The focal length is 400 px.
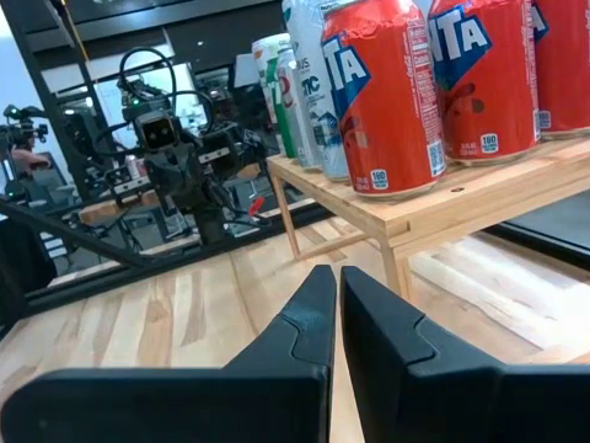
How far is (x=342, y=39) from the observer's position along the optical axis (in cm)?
24.2

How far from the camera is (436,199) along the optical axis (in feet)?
0.792

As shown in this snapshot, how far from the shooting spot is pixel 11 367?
490 mm

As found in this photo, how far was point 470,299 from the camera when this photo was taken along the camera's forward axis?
38.0 cm

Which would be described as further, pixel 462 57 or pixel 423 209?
pixel 462 57

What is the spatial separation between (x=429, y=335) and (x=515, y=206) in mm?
220

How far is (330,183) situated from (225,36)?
11.734 ft

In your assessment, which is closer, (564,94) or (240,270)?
(564,94)

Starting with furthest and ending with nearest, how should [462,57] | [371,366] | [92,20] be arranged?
[92,20], [462,57], [371,366]

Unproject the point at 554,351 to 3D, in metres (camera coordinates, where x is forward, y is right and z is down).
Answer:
(0.302, 0.202, 0.101)

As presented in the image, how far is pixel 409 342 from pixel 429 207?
7.21 inches

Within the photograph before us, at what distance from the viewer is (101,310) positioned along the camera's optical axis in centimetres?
57.7

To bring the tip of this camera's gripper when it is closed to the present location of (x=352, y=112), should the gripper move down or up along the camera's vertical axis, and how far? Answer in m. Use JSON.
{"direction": "up", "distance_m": 0.087}

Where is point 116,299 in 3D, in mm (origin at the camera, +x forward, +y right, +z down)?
(605, -268, 117)

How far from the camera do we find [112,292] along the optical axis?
638mm

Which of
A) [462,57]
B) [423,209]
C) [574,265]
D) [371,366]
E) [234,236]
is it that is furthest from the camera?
[234,236]

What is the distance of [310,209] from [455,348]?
25.10 inches

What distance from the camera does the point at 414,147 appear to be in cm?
24.7

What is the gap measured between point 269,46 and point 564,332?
42.1cm

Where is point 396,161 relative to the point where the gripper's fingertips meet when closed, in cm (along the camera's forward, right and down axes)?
(14.1, 5.1, -5.5)

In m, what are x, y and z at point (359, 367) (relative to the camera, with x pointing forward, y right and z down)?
(0.083, 0.014, 0.030)

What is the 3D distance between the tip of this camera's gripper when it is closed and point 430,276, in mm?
359

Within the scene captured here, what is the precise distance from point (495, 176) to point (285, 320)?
228 millimetres

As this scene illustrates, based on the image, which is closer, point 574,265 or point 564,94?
point 564,94

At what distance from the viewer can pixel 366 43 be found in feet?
0.774

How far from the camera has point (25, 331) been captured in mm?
576

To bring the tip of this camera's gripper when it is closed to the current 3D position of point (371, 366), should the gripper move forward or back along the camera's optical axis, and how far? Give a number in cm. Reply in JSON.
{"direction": "back", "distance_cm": 3.5}
